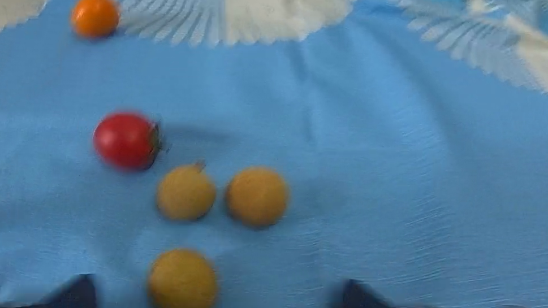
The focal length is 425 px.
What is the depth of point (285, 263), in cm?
16.9
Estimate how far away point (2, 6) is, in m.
0.365
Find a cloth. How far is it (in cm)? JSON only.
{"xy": [422, 172], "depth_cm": 20.8}
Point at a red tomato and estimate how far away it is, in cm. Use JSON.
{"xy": [125, 141], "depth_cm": 20.3}
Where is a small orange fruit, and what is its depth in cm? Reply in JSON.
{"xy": [94, 15], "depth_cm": 29.9}
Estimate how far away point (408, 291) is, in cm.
15.7
